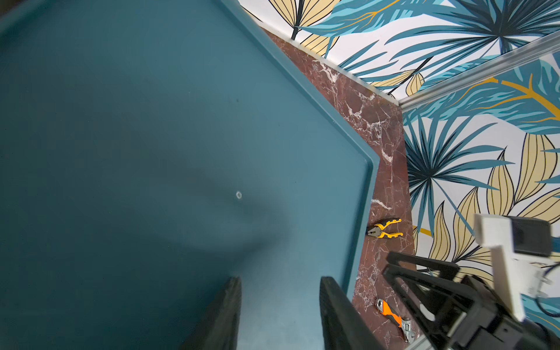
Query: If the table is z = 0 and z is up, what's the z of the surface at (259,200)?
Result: About 0 mm.
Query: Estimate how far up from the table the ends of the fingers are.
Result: About 22 mm.
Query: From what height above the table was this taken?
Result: About 111 mm.
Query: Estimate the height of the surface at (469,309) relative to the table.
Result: About 28 mm.
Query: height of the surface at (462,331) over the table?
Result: About 22 mm.
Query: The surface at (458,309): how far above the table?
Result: About 19 mm.
